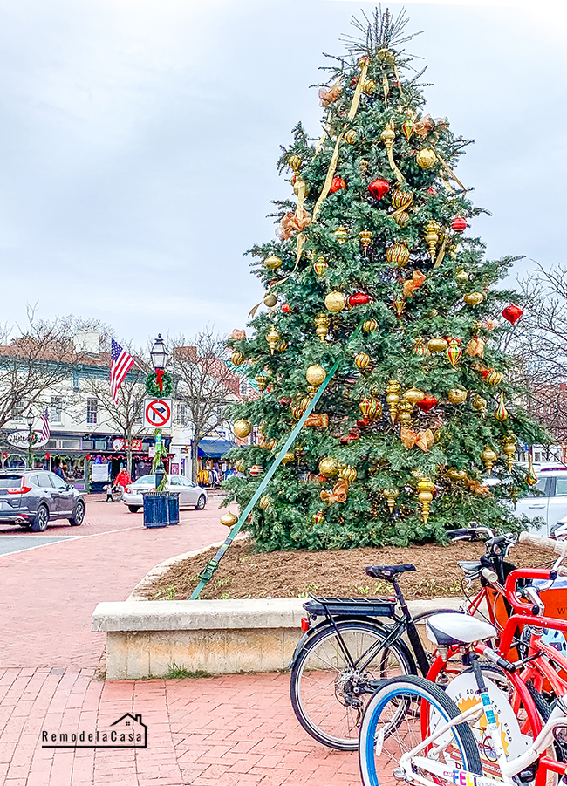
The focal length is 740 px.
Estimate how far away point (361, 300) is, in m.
7.914
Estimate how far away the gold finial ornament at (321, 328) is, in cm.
811.7
